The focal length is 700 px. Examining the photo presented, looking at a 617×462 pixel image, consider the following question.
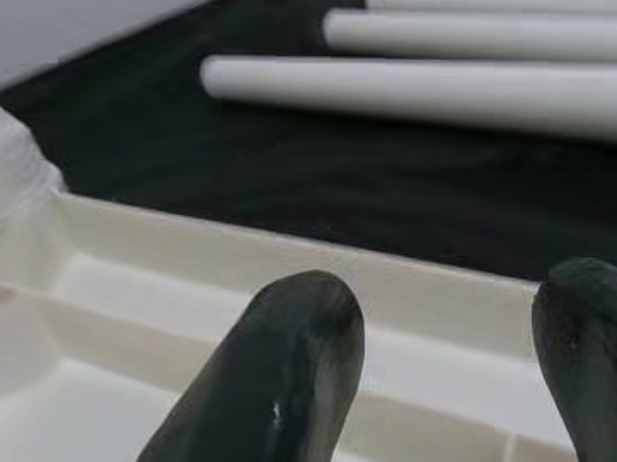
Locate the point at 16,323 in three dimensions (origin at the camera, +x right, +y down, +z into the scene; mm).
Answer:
(-106, 34, 270)

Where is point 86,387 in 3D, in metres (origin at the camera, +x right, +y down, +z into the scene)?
(-0.080, 0.057, 0.263)

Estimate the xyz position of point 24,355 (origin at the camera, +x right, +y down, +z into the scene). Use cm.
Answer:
(-10.3, 4.6, 27.0)

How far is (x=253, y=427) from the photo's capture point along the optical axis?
0.064 meters

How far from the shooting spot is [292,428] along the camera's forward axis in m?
0.064

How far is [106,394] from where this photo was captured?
25.8 cm

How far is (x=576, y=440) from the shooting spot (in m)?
0.084

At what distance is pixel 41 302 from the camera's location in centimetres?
26.8

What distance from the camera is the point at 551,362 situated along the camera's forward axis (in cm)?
9.4

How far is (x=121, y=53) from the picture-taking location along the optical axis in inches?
22.21

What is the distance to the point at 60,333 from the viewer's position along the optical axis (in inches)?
10.61

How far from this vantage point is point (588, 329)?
0.078 meters
